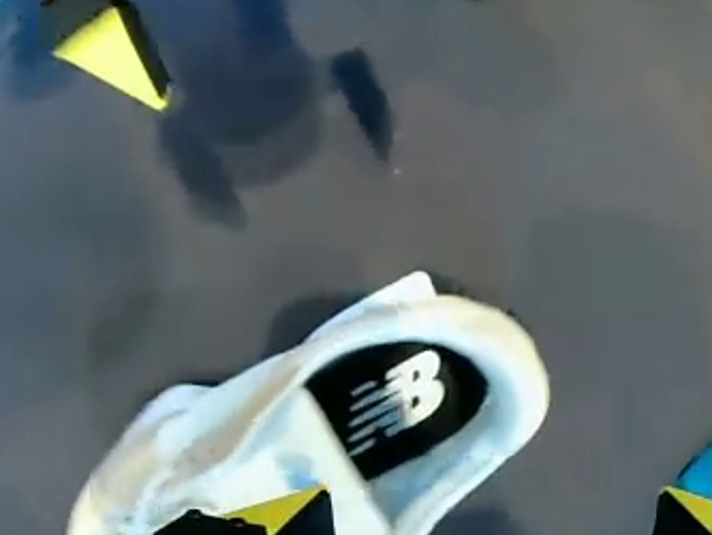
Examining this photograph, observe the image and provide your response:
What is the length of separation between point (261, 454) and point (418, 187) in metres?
0.173

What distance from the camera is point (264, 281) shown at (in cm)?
25.0

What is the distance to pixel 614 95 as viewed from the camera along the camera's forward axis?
11.01 inches

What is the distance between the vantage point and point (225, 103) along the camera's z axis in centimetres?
25.9

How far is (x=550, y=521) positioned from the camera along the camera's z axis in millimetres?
245

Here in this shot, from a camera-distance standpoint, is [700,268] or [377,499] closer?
[377,499]

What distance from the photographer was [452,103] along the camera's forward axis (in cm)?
26.8

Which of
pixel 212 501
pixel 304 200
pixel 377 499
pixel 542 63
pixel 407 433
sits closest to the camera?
pixel 212 501

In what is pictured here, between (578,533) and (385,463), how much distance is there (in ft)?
0.563

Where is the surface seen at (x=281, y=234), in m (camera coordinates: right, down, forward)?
(-0.043, -0.019, 0.253)

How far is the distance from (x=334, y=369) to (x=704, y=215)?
0.994ft

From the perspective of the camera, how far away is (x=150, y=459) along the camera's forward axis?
0.601 ft

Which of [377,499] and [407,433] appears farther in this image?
[407,433]

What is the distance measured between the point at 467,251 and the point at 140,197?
202mm

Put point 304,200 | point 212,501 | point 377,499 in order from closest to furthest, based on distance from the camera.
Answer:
point 212,501 → point 377,499 → point 304,200

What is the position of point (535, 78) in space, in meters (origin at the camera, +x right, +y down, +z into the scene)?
(0.113, -0.135, 0.275)

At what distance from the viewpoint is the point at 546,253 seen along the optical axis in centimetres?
26.3

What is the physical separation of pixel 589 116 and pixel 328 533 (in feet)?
0.984

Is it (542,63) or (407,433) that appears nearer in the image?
(407,433)

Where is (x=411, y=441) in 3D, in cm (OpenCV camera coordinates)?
(2.4, 8.2, 20.1)

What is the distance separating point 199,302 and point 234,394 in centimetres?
8.7

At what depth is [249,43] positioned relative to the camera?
0.264 metres

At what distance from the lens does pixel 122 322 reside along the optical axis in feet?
0.796
